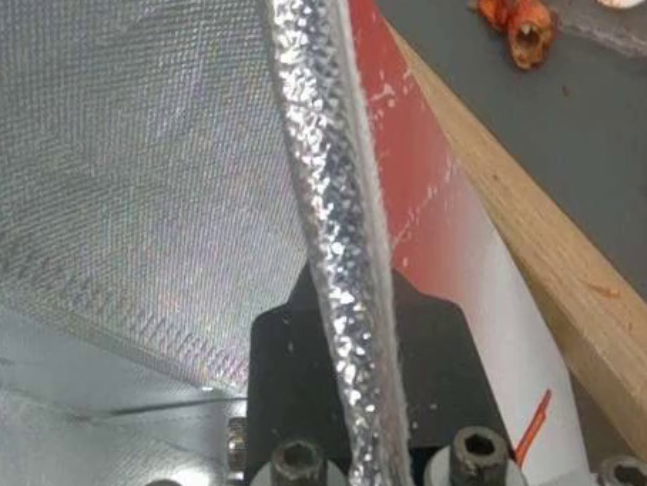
**Question:** How much more distant than the spot at <69, 119> is the spot at <582, 163>, in centimeters? Answer in JSON.
**Answer:** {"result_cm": 16.0}

**Question:** which one closer to camera, the spot at <476, 7> or the spot at <20, 67>? Answer in JSON.
**Answer:** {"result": "spot at <20, 67>"}

**Question:** Is the spot at <127, 213> farther from the camera than the spot at <445, 32>? Answer in JSON.
**Answer:** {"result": false}

**Question:** what depth is the spot at <490, 4> at
I need it in centimeters. Answer in JSON.
**Answer:** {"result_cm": 41.1}

**Question:** Could you tell me how far apart the spot at <582, 163> and the spot at <127, 213> really are, in centimeters? Answer in JSON.
**Answer:** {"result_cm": 22.2}

